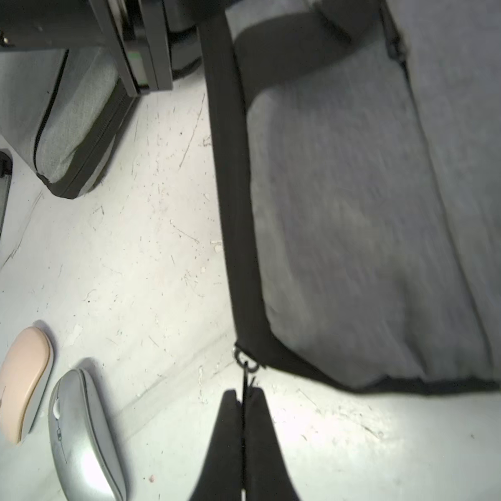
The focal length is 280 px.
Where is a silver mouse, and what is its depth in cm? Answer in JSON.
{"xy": [84, 453], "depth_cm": 21.2}
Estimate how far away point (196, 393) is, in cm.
19.4
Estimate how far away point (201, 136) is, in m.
0.207
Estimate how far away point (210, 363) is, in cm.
19.1
